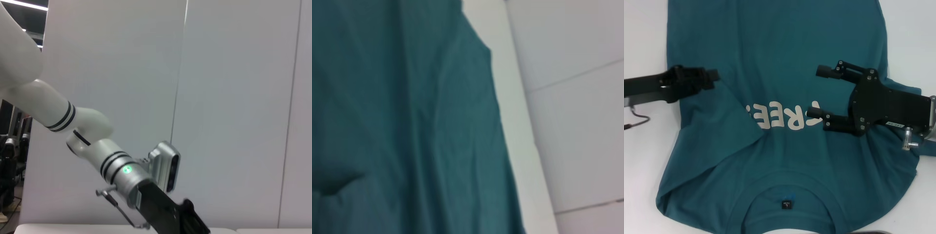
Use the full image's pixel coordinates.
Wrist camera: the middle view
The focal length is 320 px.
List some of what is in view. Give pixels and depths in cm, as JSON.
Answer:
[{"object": "shirt", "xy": [402, 124], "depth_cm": 28.0}]

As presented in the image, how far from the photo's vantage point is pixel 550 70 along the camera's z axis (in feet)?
3.308

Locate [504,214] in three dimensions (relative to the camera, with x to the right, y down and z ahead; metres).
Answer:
(0.051, 0.139, 0.453)

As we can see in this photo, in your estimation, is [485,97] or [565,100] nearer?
[485,97]

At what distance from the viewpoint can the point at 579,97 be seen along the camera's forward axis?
3.085 ft

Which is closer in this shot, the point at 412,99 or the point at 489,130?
the point at 412,99

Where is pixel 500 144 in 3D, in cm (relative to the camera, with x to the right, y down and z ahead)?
(5.5, 4.8, 54.0)

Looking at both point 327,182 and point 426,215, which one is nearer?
point 327,182

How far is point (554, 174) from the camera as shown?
0.897m

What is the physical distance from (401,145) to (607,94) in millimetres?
784

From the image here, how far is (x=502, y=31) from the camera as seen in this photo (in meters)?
0.893

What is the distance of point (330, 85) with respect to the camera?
214mm

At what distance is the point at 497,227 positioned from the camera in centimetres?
41.5

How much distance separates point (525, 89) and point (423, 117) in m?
0.757

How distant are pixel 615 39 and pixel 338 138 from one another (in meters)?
0.932

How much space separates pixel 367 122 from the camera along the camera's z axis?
0.239 meters

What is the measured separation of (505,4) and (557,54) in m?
0.276

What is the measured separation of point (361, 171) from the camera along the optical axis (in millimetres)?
217
